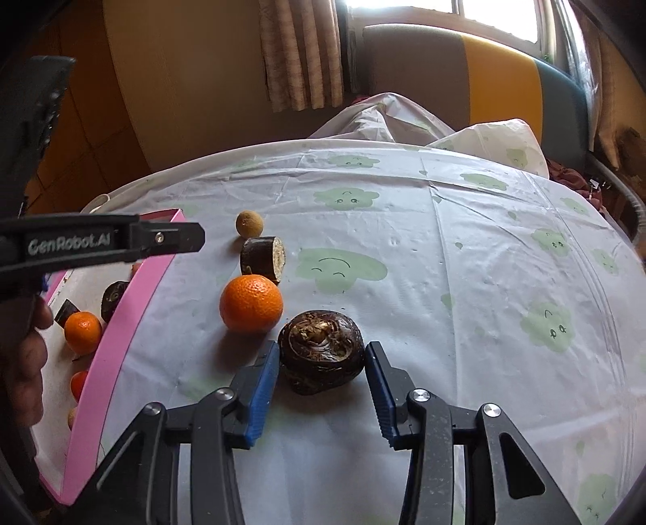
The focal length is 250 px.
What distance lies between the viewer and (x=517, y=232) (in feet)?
0.625

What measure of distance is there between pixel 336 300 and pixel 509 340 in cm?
12.4

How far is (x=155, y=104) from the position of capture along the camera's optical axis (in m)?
0.952

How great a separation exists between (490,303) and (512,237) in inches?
3.76

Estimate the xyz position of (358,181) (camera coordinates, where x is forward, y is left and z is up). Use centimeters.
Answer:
(26.6, -4.3, 11.5)

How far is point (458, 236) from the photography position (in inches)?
7.62

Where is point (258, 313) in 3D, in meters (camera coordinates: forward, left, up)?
(0.134, 0.035, -0.017)

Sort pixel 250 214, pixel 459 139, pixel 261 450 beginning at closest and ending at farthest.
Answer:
1. pixel 261 450
2. pixel 250 214
3. pixel 459 139

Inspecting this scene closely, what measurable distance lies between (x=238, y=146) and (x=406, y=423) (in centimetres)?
141.6

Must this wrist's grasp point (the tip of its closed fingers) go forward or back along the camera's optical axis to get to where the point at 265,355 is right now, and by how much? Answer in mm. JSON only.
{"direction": "back", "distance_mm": 24}

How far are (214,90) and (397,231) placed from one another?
1323 mm

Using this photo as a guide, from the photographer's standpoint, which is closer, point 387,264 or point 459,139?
point 387,264

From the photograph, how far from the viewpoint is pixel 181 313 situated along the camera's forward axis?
17.3cm

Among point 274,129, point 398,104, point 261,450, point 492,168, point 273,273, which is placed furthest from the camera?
point 274,129

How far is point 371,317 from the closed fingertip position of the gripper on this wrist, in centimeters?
4.2

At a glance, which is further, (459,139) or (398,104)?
(398,104)

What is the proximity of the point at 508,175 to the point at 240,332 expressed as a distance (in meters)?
0.397

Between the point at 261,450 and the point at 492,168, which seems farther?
the point at 492,168

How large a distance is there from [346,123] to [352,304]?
59.8cm

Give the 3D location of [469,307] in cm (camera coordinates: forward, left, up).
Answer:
(14.8, -10.2, -1.7)

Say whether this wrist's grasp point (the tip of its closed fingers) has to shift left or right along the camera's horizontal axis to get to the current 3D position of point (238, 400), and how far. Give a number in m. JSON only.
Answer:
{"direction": "left", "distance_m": 0.030}

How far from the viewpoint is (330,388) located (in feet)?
0.401

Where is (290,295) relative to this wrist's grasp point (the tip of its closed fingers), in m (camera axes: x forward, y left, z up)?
(0.044, 0.022, 0.027)

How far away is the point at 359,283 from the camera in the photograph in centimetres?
17.3

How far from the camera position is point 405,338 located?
0.464ft

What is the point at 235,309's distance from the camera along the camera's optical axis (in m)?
0.135

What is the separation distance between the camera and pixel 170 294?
18.7cm
